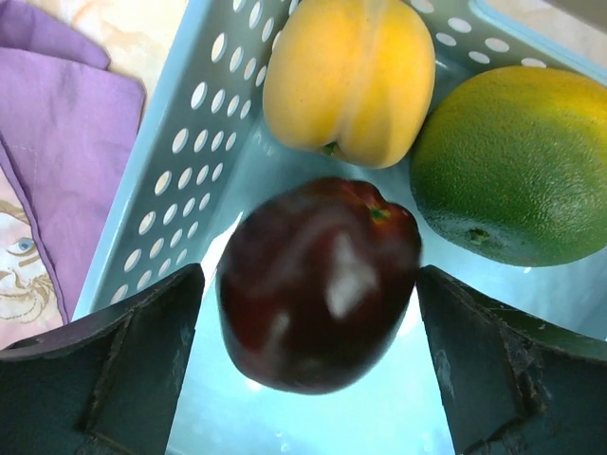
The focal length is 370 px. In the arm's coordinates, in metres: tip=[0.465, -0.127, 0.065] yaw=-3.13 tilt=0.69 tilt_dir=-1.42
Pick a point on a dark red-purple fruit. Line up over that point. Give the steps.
Dark red-purple fruit: at (318, 284)
Spot straight below the gripper: (310, 275)
Gap right in the image: about 0.007 m
Gap up in the image: about 0.008 m, ignoring height (the point only appears below the landing spot because of the viewpoint)
Image right, in the arm's axes = (cos(yaw), sin(yaw)) = (cos(-3.13), sin(-3.13)) = (-1.000, -0.012)
Image up, in the arm's axes = (-sin(yaw), cos(yaw)) = (0.012, -1.000)
Move = gap right * image right + gap up * image up = 0.007 * (-1.000, -0.012) + 0.008 * (0.012, -1.000) = (-0.007, -0.008) m
New position = tip + move = (0.465, -0.127) + (-0.007, -0.008) = (0.458, -0.135) m
Length of the move = sqrt((-0.007)^2 + (-0.008)^2) = 0.011 m
Already lined up (within 0.02 m)? 0.011 < 0.02, so yes
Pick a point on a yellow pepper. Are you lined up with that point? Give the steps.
Yellow pepper: at (346, 81)
Spot straight below the gripper: (310, 275)
Gap right in the image: about 0.015 m
Gap up in the image: about 0.070 m
Image right, in the arm's axes = (cos(yaw), sin(yaw)) = (cos(-3.13), sin(-3.13)) = (-1.000, -0.012)
Image up, in the arm's axes = (-sin(yaw), cos(yaw)) = (0.012, -1.000)
Move = gap right * image right + gap up * image up = 0.015 * (-1.000, -0.012) + 0.070 * (0.012, -1.000) = (-0.014, -0.070) m
New position = tip + move = (0.465, -0.127) + (-0.014, -0.070) = (0.451, -0.197) m
Length of the move = sqrt((-0.014)^2 + (-0.070)^2) = 0.071 m
Lined up (within 0.02 m)? 0.071 >= 0.02, so no
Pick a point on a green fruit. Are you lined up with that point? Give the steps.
Green fruit: at (517, 161)
Spot straight below the gripper: (310, 275)
Gap right in the image: about 0.066 m
Gap up in the image: about 0.045 m
Image right, in the arm's axes = (cos(yaw), sin(yaw)) = (cos(-3.13), sin(-3.13)) = (-1.000, -0.012)
Image up, in the arm's axes = (-sin(yaw), cos(yaw)) = (0.012, -1.000)
Move = gap right * image right + gap up * image up = 0.066 * (-1.000, -0.012) + 0.045 * (0.012, -1.000) = (-0.065, -0.046) m
New position = tip + move = (0.465, -0.127) + (-0.065, -0.046) = (0.400, -0.173) m
Length of the move = sqrt((-0.065)^2 + (-0.046)^2) = 0.080 m
Lined up (within 0.02 m)? 0.080 >= 0.02, so no
